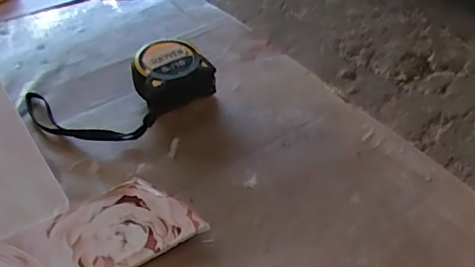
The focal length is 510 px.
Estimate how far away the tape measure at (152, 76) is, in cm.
45.9
